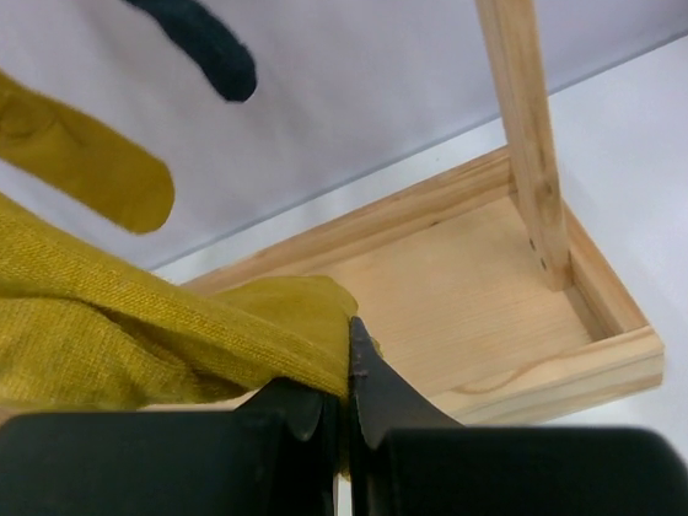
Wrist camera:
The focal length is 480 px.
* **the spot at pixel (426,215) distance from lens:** 19 inches
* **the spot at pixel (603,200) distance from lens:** 17 inches
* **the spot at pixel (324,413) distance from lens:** 3 inches
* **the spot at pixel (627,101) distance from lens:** 20 inches
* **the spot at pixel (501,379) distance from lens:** 12 inches
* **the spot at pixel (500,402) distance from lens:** 12 inches
